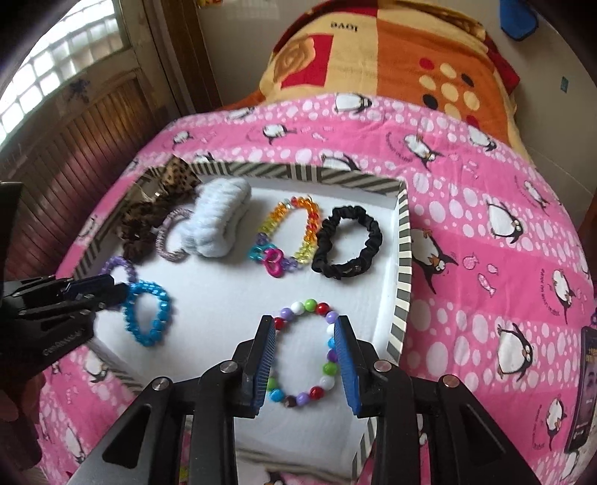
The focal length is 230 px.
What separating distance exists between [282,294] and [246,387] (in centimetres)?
10.7

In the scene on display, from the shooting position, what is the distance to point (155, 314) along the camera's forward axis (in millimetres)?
175

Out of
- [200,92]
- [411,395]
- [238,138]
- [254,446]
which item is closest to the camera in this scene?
[411,395]

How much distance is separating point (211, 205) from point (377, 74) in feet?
1.082

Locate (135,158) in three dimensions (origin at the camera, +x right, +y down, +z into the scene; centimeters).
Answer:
(-31.9, -20.6, 32.5)

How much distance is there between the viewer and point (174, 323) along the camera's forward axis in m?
0.170

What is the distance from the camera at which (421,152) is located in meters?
0.224

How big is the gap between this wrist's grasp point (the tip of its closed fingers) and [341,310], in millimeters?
45

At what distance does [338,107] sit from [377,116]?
54 mm

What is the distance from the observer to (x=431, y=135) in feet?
0.741

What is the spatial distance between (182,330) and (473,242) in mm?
274

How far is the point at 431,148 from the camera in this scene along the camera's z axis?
0.732 feet

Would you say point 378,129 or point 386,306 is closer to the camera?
point 386,306

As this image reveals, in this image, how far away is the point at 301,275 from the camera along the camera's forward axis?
0.181m

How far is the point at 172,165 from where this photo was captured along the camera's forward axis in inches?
7.90

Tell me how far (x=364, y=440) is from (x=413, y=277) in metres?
0.129

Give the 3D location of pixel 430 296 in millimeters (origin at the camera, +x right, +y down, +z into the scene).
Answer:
(103, 25, 161)

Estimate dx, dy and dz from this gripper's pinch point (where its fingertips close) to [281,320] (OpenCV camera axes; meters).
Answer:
(-0.015, 0.003, 0.030)

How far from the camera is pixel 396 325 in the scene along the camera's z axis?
5.03 inches

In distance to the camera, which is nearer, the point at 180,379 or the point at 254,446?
the point at 254,446

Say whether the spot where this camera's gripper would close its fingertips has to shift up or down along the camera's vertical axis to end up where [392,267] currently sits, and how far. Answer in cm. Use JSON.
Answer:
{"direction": "up", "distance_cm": 3.4}

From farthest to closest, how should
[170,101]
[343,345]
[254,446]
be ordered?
[170,101] → [254,446] → [343,345]

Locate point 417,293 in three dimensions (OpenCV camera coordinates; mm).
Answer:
(92, 23, 164)

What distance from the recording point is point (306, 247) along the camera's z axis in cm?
18.9

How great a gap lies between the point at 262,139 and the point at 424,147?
209mm

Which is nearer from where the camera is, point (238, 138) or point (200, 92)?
point (238, 138)

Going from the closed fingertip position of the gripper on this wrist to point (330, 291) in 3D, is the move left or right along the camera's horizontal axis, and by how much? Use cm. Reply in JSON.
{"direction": "right", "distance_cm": 2.2}
